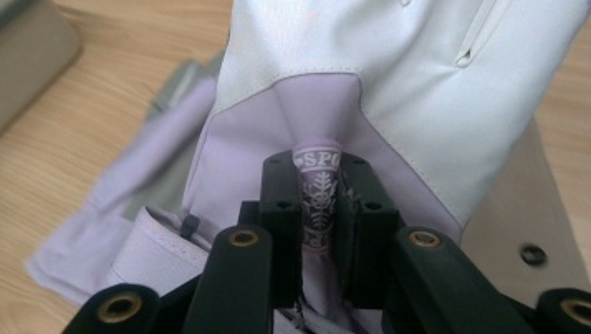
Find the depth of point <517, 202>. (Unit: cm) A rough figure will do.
26 cm.
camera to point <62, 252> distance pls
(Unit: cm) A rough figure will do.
27 cm.
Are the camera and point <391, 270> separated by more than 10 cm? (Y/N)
N.
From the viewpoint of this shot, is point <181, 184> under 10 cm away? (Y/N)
N.
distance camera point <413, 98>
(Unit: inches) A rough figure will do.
5 in.
